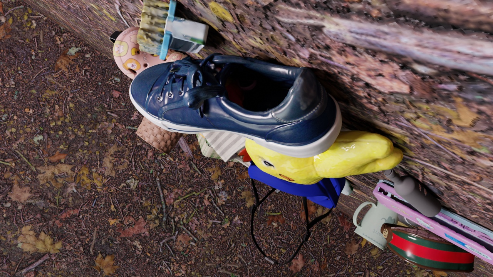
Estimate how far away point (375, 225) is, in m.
0.864
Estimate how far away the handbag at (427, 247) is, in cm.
64.6
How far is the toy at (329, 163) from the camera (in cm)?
44.3
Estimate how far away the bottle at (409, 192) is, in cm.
49.1
